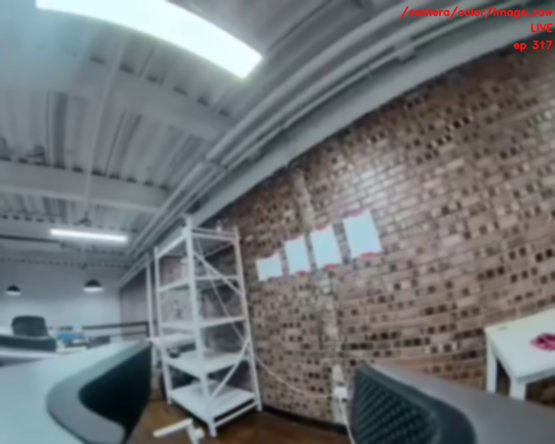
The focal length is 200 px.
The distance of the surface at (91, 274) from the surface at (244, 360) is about 5.19 meters.
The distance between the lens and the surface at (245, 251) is 2.08 meters.
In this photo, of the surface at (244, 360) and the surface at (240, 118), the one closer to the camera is the surface at (244, 360).
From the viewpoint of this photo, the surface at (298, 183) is 1.81 meters away.
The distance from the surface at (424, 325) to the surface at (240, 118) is 2.34 meters.
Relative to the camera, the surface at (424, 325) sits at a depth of 1.01 meters.
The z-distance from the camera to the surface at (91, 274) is 3.96 meters.
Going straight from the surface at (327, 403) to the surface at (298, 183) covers 1.84 meters.
